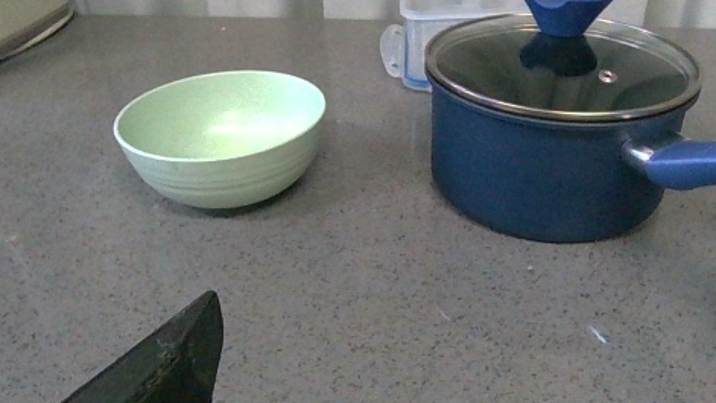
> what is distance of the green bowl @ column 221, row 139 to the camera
44.5 cm.
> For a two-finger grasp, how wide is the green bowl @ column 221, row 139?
12.2 cm.
